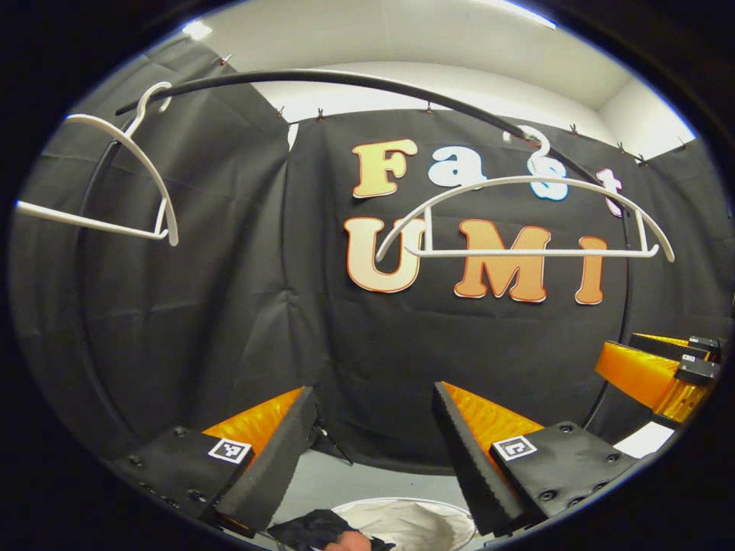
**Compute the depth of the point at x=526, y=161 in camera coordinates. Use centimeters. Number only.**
73.5

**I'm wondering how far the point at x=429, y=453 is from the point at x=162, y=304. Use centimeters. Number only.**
124.9

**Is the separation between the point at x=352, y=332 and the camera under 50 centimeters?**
no

